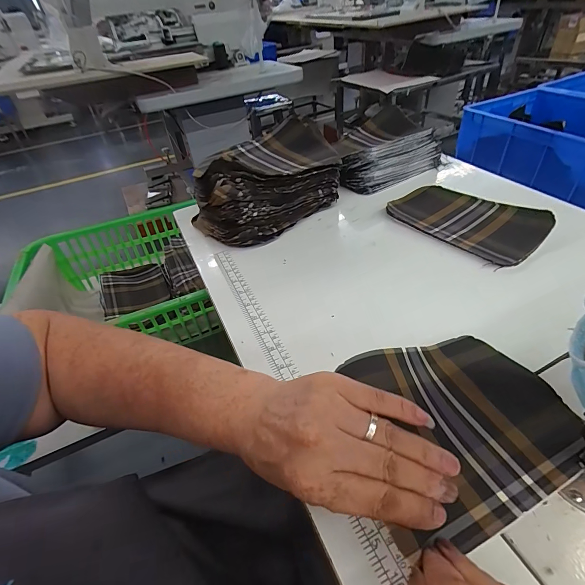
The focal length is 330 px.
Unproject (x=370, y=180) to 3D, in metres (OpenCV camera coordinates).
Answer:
(0.134, -0.190, 0.565)

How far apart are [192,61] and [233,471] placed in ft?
4.99

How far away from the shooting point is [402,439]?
198 mm

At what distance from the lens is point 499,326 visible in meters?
0.34

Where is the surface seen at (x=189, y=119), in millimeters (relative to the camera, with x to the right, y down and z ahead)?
(-510, -852, 1639)

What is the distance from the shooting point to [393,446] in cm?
19.5

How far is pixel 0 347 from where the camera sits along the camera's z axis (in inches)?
10.11

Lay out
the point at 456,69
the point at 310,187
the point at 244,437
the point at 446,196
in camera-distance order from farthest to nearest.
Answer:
the point at 456,69 > the point at 446,196 > the point at 310,187 > the point at 244,437

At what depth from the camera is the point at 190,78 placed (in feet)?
4.88

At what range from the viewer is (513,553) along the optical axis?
211 millimetres

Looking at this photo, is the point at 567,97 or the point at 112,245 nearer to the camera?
the point at 112,245

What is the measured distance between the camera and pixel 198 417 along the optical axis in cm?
24.2

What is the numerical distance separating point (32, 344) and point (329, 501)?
258 millimetres

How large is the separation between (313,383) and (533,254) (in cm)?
36.9

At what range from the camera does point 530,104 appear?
3.938 ft

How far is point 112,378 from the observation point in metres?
0.27

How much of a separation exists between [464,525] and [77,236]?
0.90 m

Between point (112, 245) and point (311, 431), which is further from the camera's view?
point (112, 245)

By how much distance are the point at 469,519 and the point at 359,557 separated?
74mm

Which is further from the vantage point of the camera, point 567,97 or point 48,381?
point 567,97

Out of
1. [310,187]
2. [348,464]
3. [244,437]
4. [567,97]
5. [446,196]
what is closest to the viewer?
[348,464]

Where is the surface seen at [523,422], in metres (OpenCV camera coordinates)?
(0.183, 0.103, 0.263)

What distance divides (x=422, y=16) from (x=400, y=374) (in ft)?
8.73
